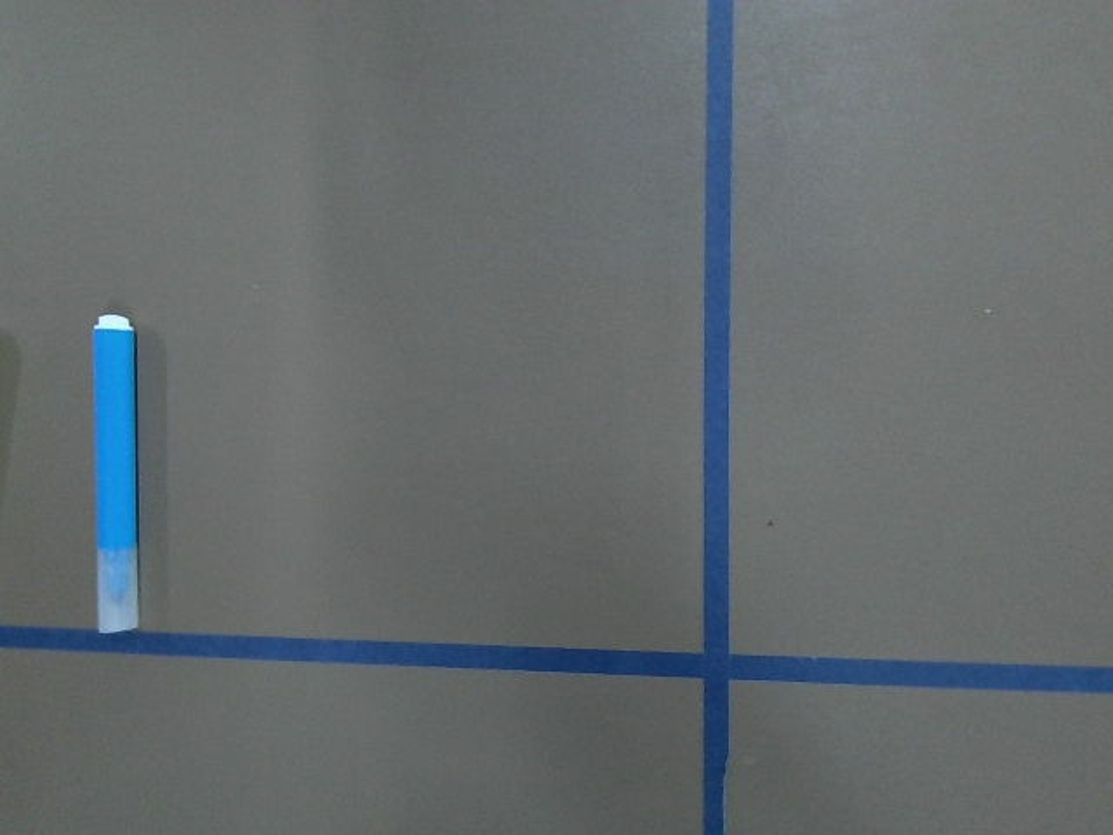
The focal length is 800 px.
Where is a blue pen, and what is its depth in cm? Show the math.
Position in the image: (113, 338)
Edge pixels: (113, 315), (118, 630)
Span in the image = sqrt((118 - 113)^2 + (630 - 315)^2) = 315 px
True span: about 13.4 cm
Distance from the camera = focal length * true span / span in the image = 800 * 13.4 / 315 = 34.0 cm
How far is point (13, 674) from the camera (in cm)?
36.0
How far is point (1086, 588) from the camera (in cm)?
30.3
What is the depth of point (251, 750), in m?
0.346
